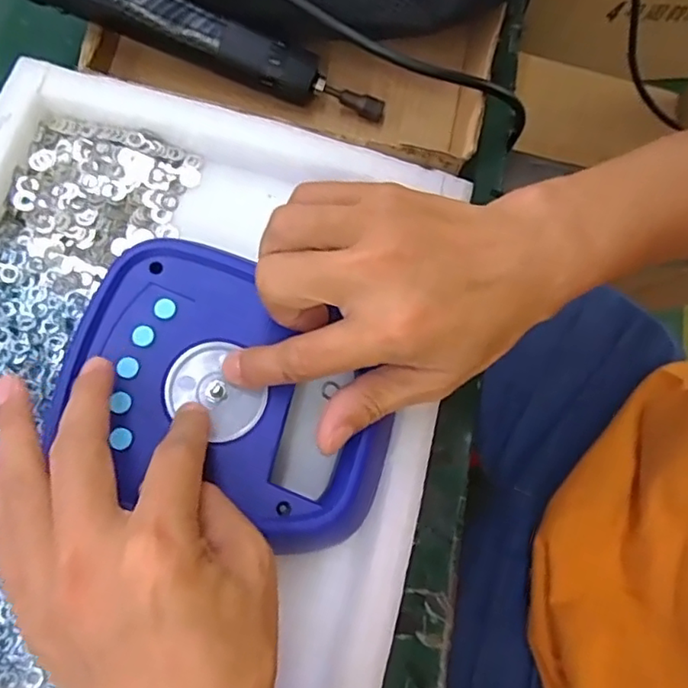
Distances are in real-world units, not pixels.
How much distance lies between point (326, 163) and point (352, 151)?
1.8 centimetres

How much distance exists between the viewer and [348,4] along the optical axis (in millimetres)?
390

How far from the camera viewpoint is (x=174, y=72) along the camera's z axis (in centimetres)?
40.7

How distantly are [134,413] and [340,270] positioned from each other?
0.425 feet

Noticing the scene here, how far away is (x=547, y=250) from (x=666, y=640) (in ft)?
0.819

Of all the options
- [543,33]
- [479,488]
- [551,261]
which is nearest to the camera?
[551,261]

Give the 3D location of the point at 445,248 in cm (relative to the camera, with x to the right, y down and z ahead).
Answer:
(4.7, -4.5, 28.1)

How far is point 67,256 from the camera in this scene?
1.137ft

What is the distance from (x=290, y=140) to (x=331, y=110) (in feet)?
0.233

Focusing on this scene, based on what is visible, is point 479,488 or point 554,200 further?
point 479,488

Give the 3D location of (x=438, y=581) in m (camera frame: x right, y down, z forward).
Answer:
(0.055, 0.139, 0.351)

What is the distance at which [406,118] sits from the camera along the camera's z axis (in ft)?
1.385

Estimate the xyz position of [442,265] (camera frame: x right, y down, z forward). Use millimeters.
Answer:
(45, -36, 276)

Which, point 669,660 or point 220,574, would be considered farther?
point 669,660

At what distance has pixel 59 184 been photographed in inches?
13.93

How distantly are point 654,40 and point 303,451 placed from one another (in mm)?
1223

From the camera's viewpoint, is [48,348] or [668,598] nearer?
[48,348]

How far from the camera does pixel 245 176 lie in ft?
1.241

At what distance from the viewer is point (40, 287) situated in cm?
33.9

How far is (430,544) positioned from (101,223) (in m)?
0.275

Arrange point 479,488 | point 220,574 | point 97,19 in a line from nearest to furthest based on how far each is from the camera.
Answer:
point 220,574 < point 97,19 < point 479,488

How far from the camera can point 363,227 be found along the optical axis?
0.273m

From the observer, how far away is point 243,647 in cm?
22.3
